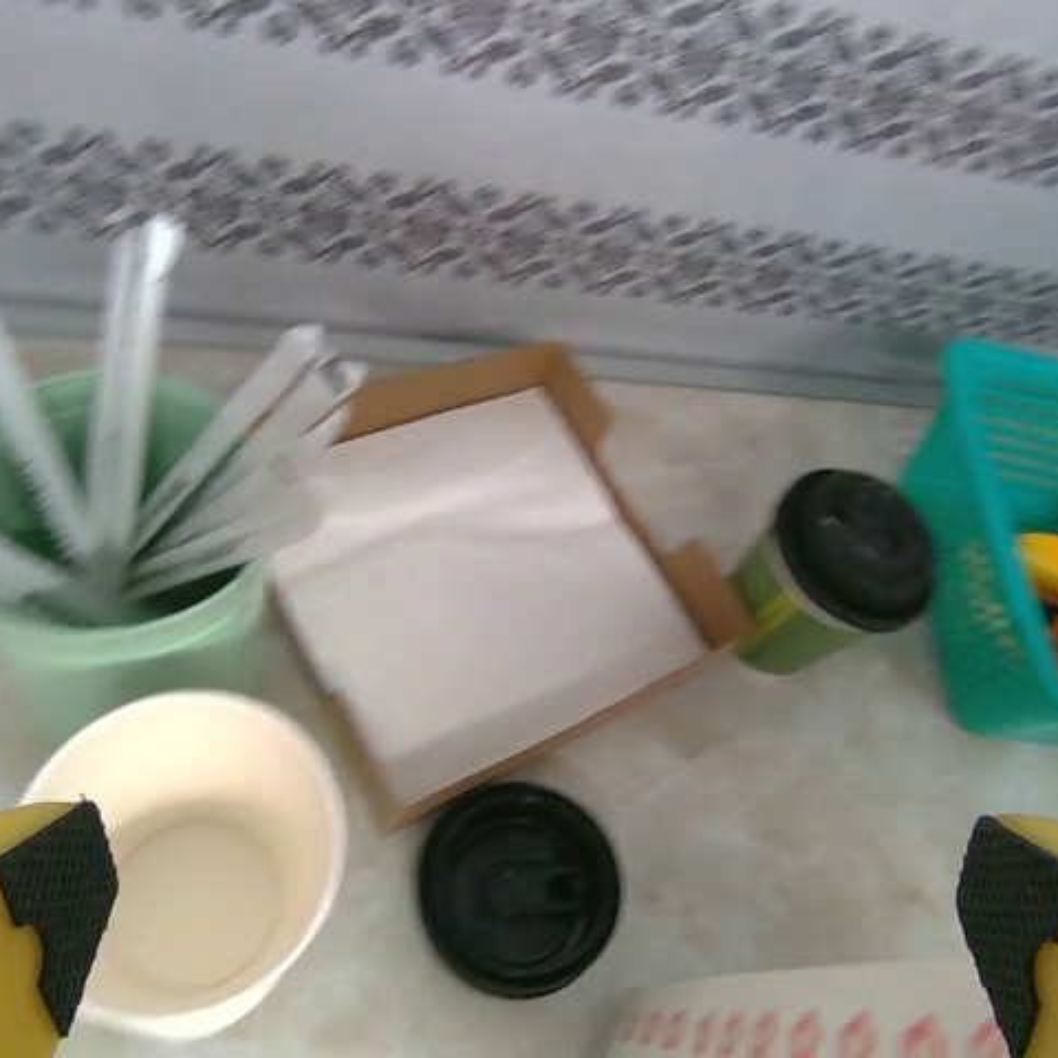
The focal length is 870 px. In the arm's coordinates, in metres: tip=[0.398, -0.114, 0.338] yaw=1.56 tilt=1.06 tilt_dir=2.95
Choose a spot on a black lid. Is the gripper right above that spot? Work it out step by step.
Black lid: at (516, 871)
Going straight down, the gripper lands at: (292, 1030)
Offset right in the image ≈ 0.087 m
Offset up in the image ≈ 0.064 m
Image right, in the arm's axes = (cos(yaw), sin(yaw)) = (cos(1.56), sin(1.56)) = (0.011, 1.000)
Image up, in the arm's axes = (-sin(yaw), cos(yaw)) = (-1.000, 0.011)
Move = offset right × image right + offset up × image up = 0.087 × (0.011, 1.000) + 0.064 × (-1.000, 0.011) = (-0.063, 0.088) m
New position = tip + move = (0.398, -0.114) + (-0.063, 0.088) = (0.335, -0.026) m
Length of the move = √((-0.063)² + 0.088²) = 0.108 m
Lined up (within 0.02 m)? 0.108 ≥ 0.02, so no
